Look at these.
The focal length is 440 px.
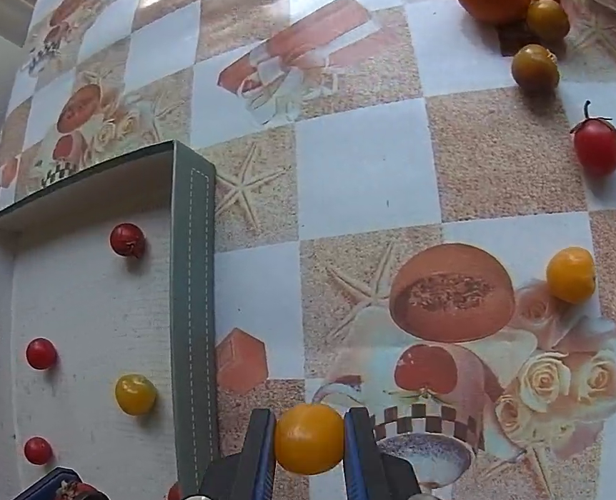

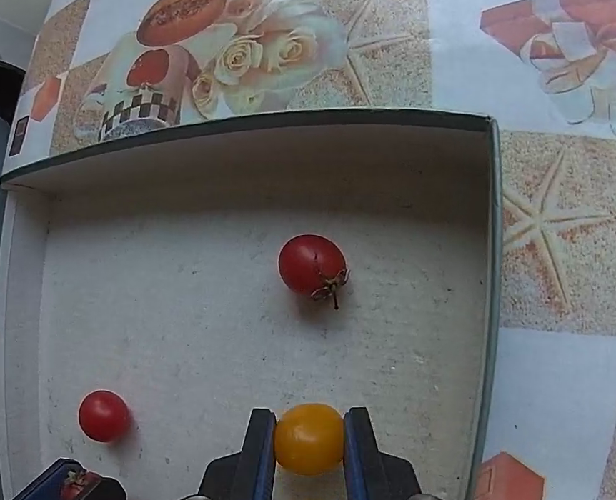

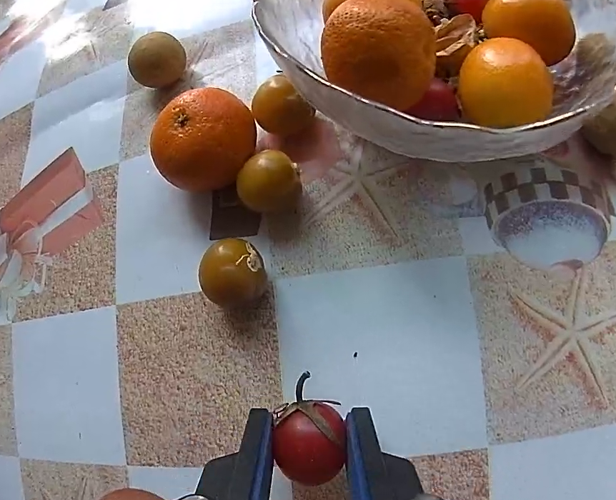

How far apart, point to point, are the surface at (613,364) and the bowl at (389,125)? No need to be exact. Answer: roughly 11 centimeters
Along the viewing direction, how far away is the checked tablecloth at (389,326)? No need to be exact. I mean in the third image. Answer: roughly 14 centimeters
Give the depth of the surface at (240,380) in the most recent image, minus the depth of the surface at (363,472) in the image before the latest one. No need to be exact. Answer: 6 centimeters
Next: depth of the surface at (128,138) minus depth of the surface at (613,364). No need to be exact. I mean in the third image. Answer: roughly 6 centimeters
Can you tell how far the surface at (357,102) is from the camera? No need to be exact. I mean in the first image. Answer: roughly 21 centimeters
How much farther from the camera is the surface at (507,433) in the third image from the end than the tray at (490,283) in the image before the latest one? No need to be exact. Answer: 6 centimeters
